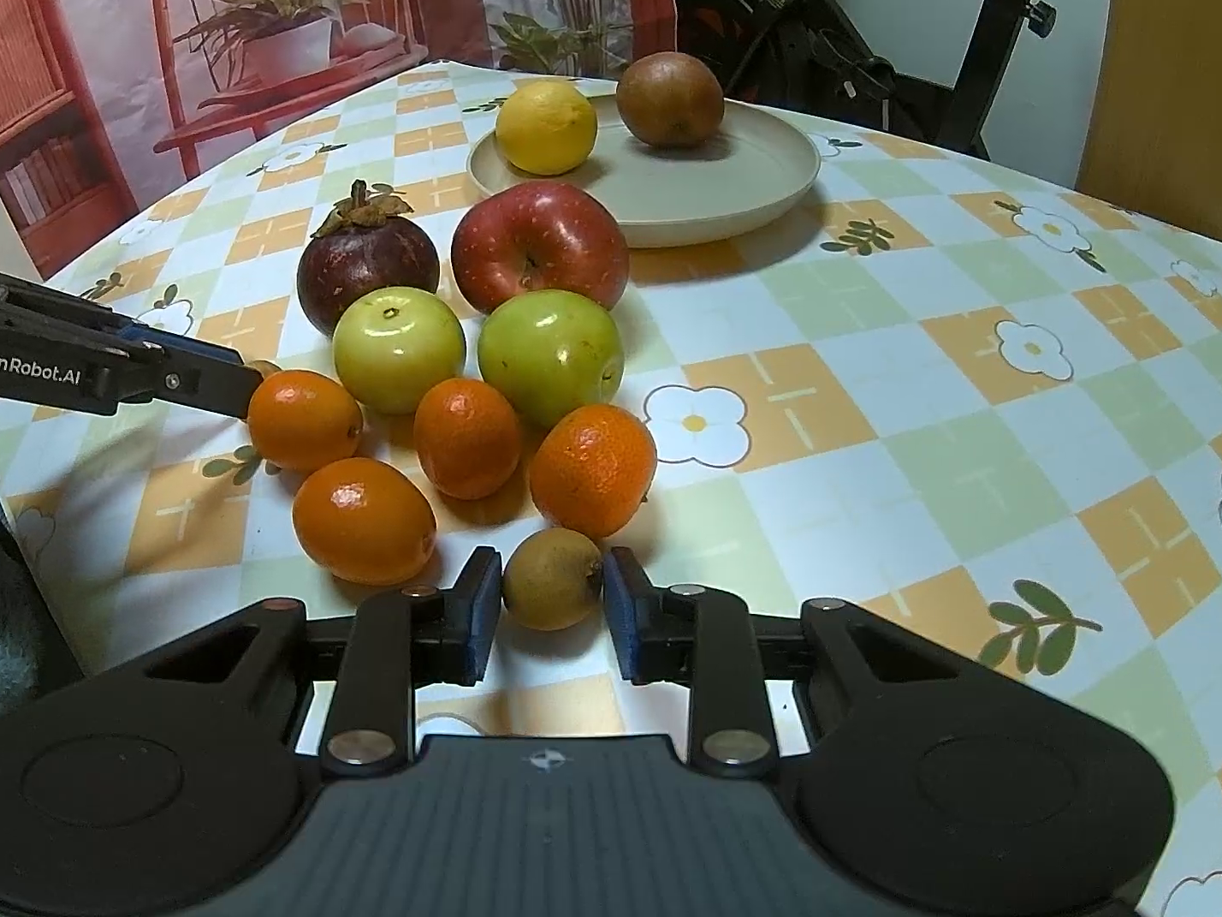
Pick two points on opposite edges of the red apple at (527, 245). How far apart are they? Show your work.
Physical span: about 6.4 cm
Edges: (452, 249), (624, 242)
Span in pixels = sqrt((624 - 452)^2 + (249 - 242)^2) = 172 px
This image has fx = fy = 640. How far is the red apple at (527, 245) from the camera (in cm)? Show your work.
Depth = focal length * physical span / span in pixels = 640 * 6.4 / 172 = 23.8 cm
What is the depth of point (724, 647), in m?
0.079
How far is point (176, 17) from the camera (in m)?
0.676
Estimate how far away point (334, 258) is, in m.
0.231
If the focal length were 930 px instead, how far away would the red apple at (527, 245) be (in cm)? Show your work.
Depth = focal length * physical span / span in pixels = 930 * 6.4 / 172 = 34.6 cm
